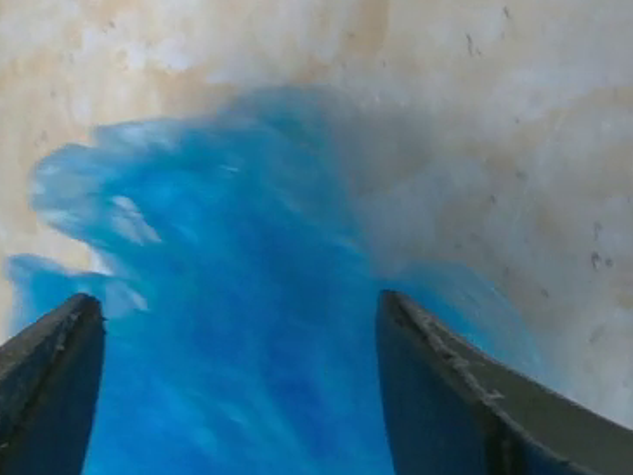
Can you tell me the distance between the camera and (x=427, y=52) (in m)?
0.201

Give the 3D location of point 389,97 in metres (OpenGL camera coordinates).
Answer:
(0.020, 0.039, -0.210)

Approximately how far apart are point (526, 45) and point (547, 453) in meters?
0.132

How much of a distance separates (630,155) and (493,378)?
96mm

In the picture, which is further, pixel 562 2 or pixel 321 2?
pixel 321 2

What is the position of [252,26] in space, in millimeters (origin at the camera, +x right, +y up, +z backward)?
(-21, 67, -235)

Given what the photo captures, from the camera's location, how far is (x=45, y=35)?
0.983ft

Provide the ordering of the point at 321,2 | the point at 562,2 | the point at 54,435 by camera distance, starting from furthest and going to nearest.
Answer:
the point at 321,2, the point at 562,2, the point at 54,435

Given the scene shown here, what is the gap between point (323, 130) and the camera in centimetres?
22.5

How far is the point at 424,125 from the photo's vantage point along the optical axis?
20.5cm

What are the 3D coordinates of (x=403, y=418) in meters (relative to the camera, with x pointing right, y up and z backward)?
(0.014, -0.030, -0.127)

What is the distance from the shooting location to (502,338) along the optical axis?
0.201 metres

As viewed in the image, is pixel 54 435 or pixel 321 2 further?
pixel 321 2

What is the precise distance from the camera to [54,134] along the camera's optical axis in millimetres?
306

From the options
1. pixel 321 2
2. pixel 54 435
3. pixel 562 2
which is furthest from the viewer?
pixel 321 2

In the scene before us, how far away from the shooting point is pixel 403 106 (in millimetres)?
208

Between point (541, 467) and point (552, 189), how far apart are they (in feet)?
0.414

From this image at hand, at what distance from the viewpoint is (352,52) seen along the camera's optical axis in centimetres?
21.5

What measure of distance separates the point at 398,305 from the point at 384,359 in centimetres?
1.4

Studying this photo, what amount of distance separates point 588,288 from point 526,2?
7.1 centimetres

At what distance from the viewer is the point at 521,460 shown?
76 millimetres

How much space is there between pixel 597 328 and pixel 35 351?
13.4cm
